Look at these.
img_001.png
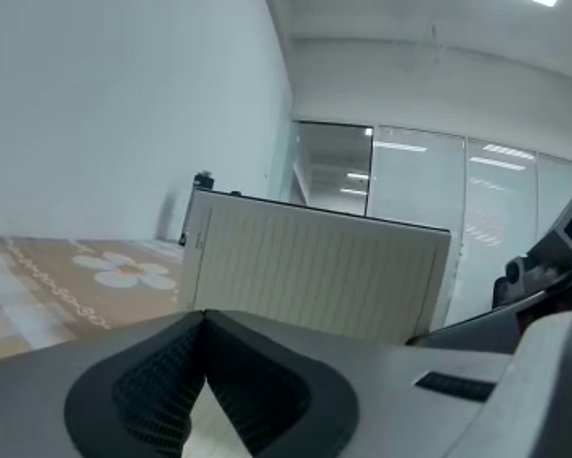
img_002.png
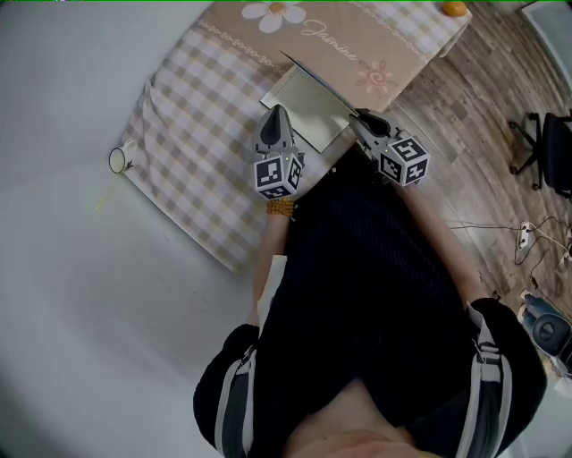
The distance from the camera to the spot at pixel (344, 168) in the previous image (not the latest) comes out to 12ft.
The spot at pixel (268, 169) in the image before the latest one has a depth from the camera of 7ft.
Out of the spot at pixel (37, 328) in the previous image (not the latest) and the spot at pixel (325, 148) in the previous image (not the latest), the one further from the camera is the spot at pixel (325, 148) in the previous image (not the latest).
